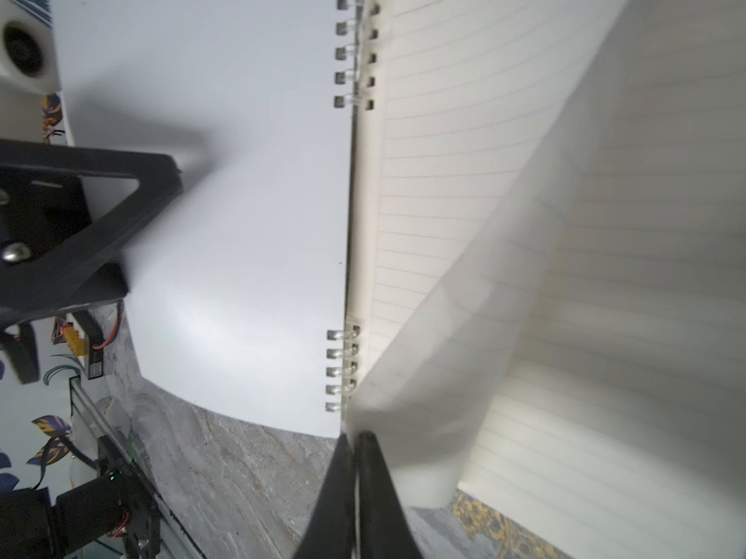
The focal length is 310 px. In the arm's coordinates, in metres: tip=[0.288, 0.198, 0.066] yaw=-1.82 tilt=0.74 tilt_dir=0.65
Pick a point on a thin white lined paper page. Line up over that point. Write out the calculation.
Thin white lined paper page: at (621, 455)
Spot straight below the gripper: (440, 388)
Gap right in the picture: about 0.065 m
Gap up in the picture: about -0.006 m
Picture right, in the arm's axes = (cos(yaw), sin(yaw)) = (cos(-1.82), sin(-1.82)) = (-0.247, -0.969)
Picture up, in the arm's axes = (-sin(yaw), cos(yaw)) = (0.969, -0.247)
Move = gap right * picture right + gap up * picture up = 0.065 * (-0.247, -0.969) + (-0.006) * (0.969, -0.247) = (-0.022, -0.062) m
Target = tip + move = (0.288, 0.198) + (-0.022, -0.062) = (0.266, 0.136) m
Length of the move = sqrt((-0.022)^2 + (-0.062)^2) = 0.066 m
Lined up already (within 0.02 m)? 0.066 >= 0.02, so no
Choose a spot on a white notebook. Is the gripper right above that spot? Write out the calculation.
White notebook: at (584, 239)
Spot straight below the gripper: (440, 388)
Gap right in the picture: about 0.053 m
Gap up in the picture: about 0.062 m
Picture right, in the arm's axes = (cos(yaw), sin(yaw)) = (cos(-1.82), sin(-1.82)) = (-0.247, -0.969)
Picture up, in the arm's axes = (-sin(yaw), cos(yaw)) = (0.969, -0.247)
Move = gap right * picture right + gap up * picture up = 0.053 * (-0.247, -0.969) + 0.062 * (0.969, -0.247) = (0.047, -0.067) m
Target = tip + move = (0.288, 0.198) + (0.047, -0.067) = (0.335, 0.131) m
Length of the move = sqrt(0.047^2 + (-0.067)^2) = 0.082 m
Lined up (within 0.02 m)? 0.082 >= 0.02, so no
